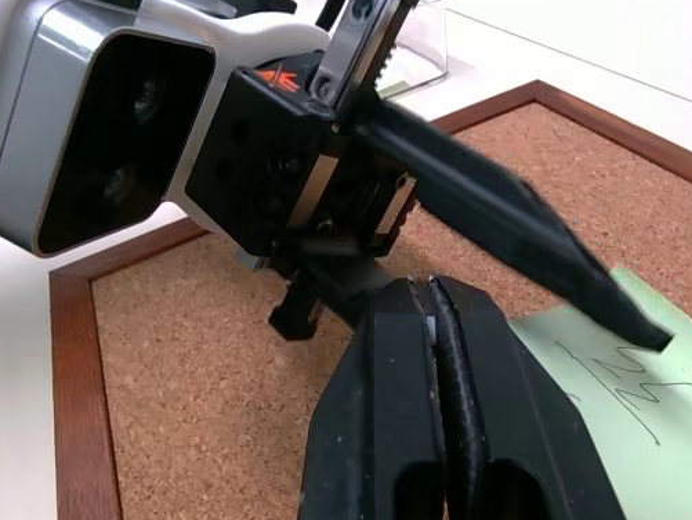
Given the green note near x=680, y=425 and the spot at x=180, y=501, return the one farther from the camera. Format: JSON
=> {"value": "spot at x=180, y=501"}
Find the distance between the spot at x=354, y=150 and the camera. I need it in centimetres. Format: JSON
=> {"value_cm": 13.5}
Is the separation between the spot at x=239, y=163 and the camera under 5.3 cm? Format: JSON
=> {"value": false}
